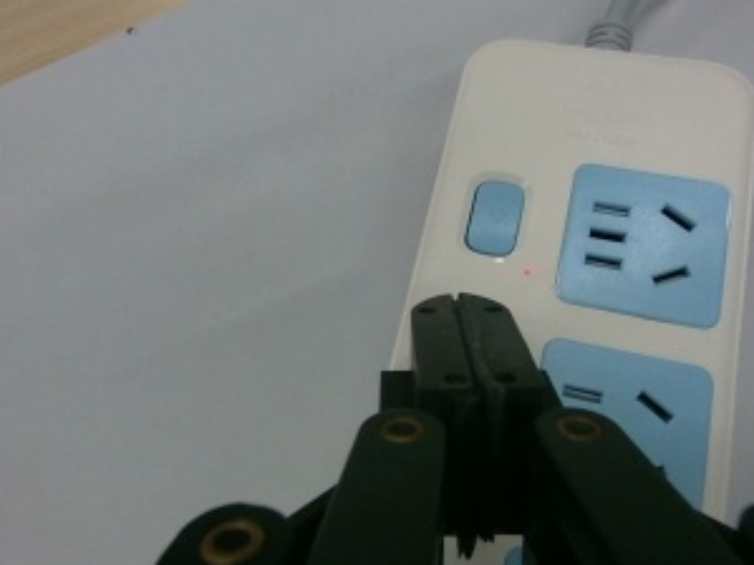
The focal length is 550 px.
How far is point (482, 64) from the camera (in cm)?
13.8
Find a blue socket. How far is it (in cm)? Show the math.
Position in the image: (644, 243)
Opposite edges: (566, 231), (725, 258)
Size in the image = √((725 - 566)² + (258 - 231)²) = 161 px
Actual size ≈ 3.4 cm
Depth = focal length × actual size / size in the image = 550 × 3.4 / 161 = 11.6 cm
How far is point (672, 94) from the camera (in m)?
0.129
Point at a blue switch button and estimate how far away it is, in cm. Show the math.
Position in the image: (495, 218)
Opposite edges: (469, 212), (519, 222)
Size in the image = √((519 - 469)² + (222 - 212)²) = 51 px
Actual size ≈ 1.1 cm
Depth = focal length × actual size / size in the image = 550 × 1.1 / 51 = 11.9 cm
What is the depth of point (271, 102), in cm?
17.8
